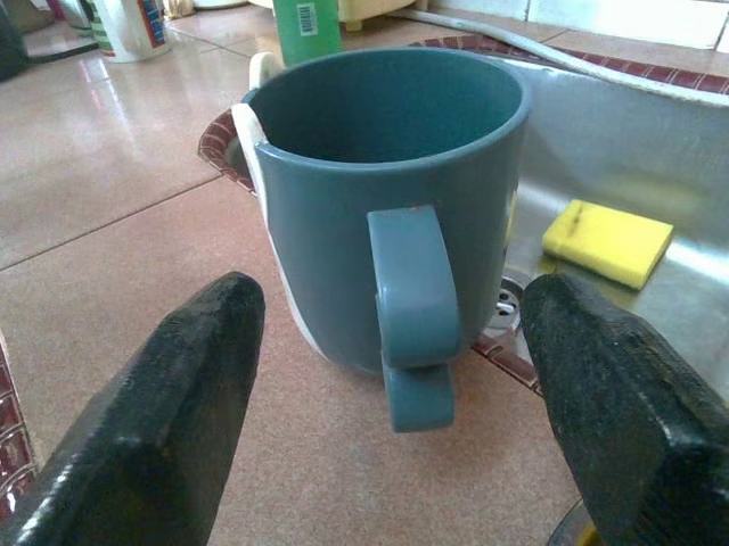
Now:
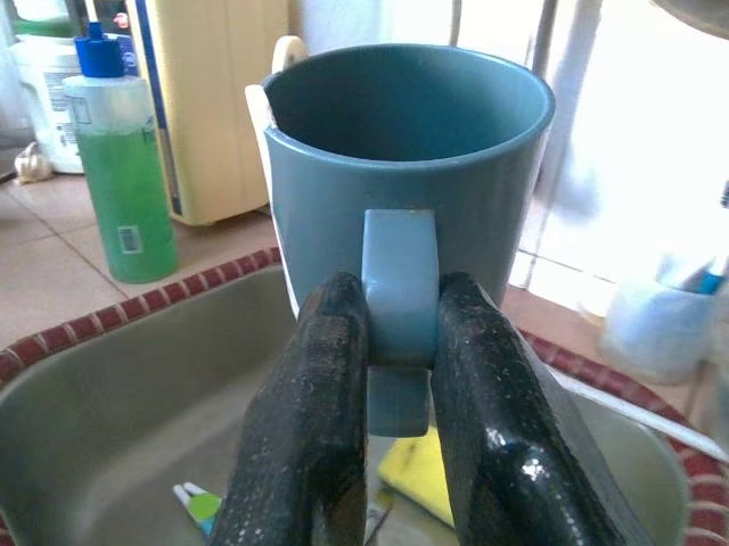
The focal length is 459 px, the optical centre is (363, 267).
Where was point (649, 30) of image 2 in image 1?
out of view
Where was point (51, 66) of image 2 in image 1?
out of view
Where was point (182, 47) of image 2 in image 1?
out of view
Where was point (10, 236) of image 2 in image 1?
[183, 52]
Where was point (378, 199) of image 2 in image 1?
moved
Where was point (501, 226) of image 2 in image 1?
on the gripper
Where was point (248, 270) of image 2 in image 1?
hidden
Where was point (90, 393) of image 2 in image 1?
hidden
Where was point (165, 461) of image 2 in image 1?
hidden
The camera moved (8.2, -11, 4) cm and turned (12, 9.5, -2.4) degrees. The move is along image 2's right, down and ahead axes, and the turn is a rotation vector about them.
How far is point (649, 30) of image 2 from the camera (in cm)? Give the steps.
Same point in image 1: out of view, so can't triangulate
Depth: about 30.6 cm
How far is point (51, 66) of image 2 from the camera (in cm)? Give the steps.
Same point in image 1: out of view, so can't triangulate
Depth: about 57.5 cm
